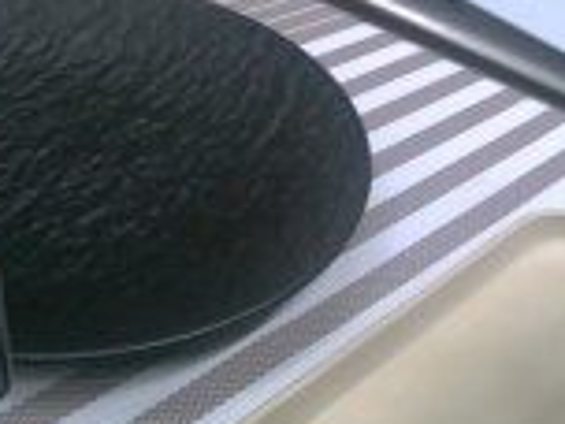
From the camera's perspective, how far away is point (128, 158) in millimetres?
294

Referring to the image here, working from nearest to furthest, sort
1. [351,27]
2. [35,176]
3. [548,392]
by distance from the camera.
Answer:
[548,392] < [35,176] < [351,27]

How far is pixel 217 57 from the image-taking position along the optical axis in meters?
0.34

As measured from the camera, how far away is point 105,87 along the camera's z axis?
32.3cm

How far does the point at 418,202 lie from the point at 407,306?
71 millimetres

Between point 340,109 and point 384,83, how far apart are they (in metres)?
0.07

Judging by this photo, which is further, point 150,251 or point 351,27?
point 351,27

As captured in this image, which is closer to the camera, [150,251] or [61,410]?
[61,410]

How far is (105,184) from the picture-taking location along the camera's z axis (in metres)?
0.28

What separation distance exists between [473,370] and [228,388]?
3.02 inches

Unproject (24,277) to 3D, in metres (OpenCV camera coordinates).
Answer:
(-0.076, 0.019, 0.242)

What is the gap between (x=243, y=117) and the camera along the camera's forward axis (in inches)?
12.49

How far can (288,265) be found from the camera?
25.0 cm

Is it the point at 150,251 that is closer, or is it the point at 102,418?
the point at 102,418

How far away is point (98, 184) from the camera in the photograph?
28.2cm

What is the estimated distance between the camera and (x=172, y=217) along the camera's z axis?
273mm

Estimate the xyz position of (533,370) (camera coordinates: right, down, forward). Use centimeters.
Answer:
(8.0, 5.0, 25.4)

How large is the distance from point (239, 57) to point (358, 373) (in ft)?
0.51

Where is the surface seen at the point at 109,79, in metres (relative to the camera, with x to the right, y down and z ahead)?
(-0.069, -0.053, 0.326)

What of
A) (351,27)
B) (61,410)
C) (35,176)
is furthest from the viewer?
(351,27)

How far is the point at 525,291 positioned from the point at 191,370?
0.396 ft

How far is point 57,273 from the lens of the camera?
245 millimetres

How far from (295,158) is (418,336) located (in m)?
0.08
